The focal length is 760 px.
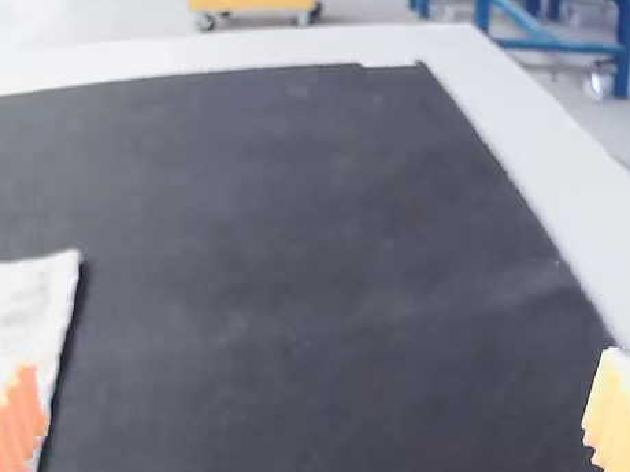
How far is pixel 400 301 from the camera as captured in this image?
1.526ft

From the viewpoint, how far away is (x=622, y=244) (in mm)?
528

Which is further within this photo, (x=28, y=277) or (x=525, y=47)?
(x=525, y=47)

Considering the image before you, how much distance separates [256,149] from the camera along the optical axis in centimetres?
67.6

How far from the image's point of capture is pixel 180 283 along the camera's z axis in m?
0.489

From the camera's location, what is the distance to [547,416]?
0.368 metres

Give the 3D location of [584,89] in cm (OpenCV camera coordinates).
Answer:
(118.6, -65.2, 308.2)

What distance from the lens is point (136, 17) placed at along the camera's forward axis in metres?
4.559

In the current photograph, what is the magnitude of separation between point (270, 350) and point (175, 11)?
4.550 meters

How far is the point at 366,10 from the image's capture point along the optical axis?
14.833 feet

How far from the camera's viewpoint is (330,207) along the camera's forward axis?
57.6cm

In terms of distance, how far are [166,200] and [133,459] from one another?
28.3cm

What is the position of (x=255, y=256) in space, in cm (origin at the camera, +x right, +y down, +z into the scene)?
(-4.0, 1.4, 51.5)

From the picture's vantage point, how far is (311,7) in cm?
405.0

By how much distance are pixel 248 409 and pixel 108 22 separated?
455.5cm

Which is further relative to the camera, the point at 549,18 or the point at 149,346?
the point at 549,18

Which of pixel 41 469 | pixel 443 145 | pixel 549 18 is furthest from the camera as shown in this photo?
pixel 549 18

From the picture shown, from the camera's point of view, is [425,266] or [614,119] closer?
[425,266]

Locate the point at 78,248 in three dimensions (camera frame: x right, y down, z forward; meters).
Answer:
(-0.173, 0.008, 0.531)

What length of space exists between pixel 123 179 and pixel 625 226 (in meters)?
0.419

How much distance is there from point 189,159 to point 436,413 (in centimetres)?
37.1

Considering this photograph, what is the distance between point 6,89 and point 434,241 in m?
0.658

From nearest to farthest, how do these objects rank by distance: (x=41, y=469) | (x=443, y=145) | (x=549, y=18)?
1. (x=41, y=469)
2. (x=443, y=145)
3. (x=549, y=18)
